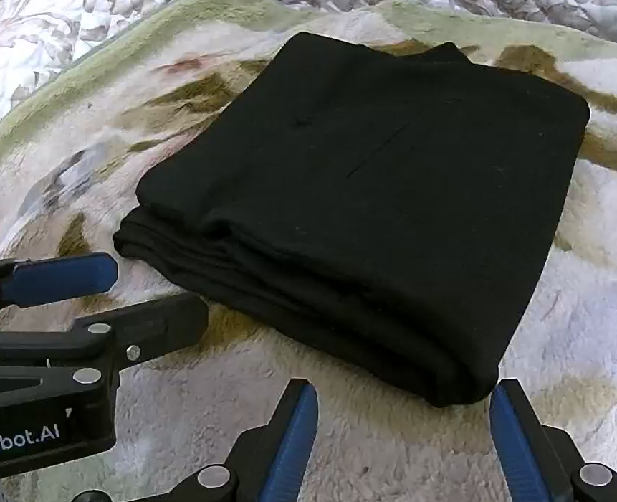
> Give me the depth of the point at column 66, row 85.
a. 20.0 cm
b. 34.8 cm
b
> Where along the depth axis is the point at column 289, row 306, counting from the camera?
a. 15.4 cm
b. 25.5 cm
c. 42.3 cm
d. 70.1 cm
a
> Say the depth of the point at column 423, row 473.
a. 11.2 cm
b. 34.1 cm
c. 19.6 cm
a
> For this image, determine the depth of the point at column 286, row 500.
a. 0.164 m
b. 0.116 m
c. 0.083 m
c
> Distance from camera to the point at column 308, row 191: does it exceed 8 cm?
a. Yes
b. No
a
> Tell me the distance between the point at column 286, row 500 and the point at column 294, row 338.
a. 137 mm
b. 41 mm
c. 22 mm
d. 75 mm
d
